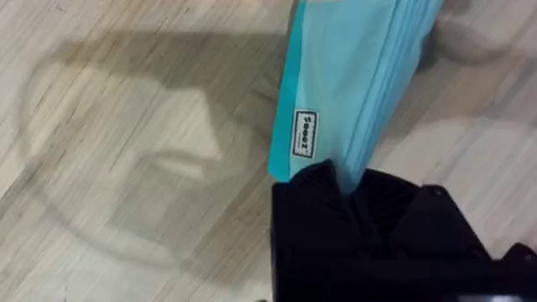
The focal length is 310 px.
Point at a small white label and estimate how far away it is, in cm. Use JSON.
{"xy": [306, 117], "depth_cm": 19.9}
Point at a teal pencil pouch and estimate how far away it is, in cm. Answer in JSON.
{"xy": [357, 38], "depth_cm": 17.7}
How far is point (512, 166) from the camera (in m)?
0.32
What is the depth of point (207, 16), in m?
0.22
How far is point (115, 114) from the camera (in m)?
0.22
